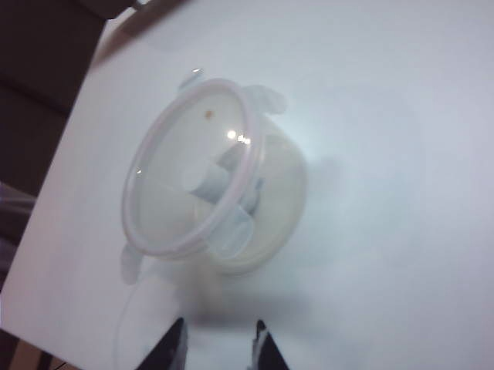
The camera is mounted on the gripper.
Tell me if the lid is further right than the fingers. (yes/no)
No
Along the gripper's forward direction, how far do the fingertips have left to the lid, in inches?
Around 7.8 in to go.
